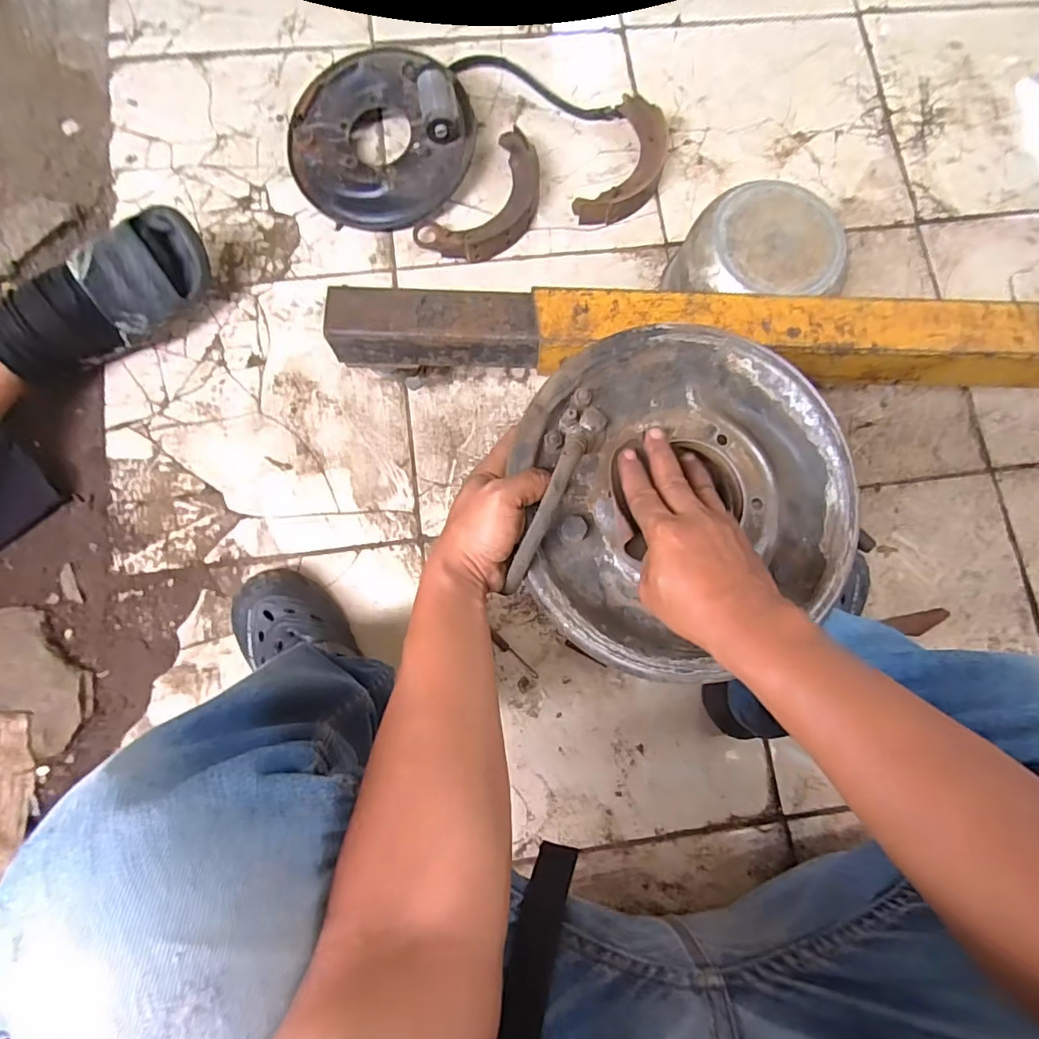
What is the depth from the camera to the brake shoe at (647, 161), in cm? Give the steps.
Opposite edges: (645, 99), (587, 226)
True size across the view ≈ 21.0 cm
Size in pixels = √((645 − 587)² + (226 − 99)²) = 140 px
Focal length ≈ 540 px
Distance = focal length × true size ÷ size in pixels = 540 × 21.0 ÷ 140 = 81.0 cm
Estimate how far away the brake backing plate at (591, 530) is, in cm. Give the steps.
Opposite edges: (505, 588), (867, 588)
True size across the view ≈ 26.8 cm
Size in pixels = 867 − 505 = 362 px
Distance = focal length × true size ÷ size in pixels = 540 × 26.8 ÷ 362 = 40.0 cm
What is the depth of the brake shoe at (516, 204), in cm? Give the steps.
Opposite edges: (526, 136), (422, 249)
True size across the view ≈ 22.6 cm
Size in pixels = √((526 − 422)² + (249 − 136)²) = 154 px
Distance = focal length × true size ÷ size in pixels = 540 × 22.6 ÷ 154 = 79.2 cm
